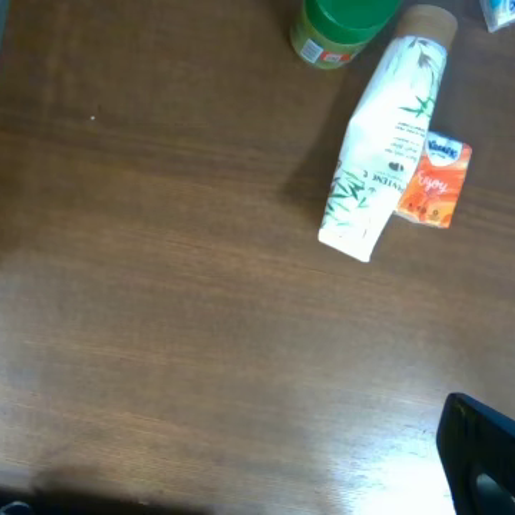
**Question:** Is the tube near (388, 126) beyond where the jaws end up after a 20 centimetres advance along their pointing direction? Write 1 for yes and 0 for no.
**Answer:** 1

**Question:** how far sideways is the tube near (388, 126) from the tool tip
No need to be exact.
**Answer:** Right 0.15 metres

